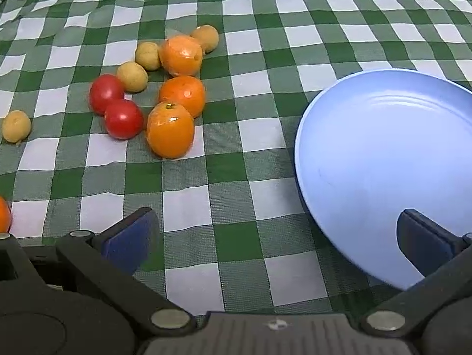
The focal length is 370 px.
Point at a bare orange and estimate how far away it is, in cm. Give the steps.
Position in the image: (179, 53)
Edges: (159, 55), (203, 54)
Apparent size = sqrt((203 - 159)^2 + (55 - 54)^2) = 44 px
Actual size ≈ 3.9 cm
Depth = focal length * actual size / apparent size = 370 * 3.9 / 44 = 32.8 cm
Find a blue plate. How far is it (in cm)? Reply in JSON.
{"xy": [387, 142], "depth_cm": 28.6}
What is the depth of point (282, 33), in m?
0.37
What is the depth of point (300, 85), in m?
0.32
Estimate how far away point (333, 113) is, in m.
0.29
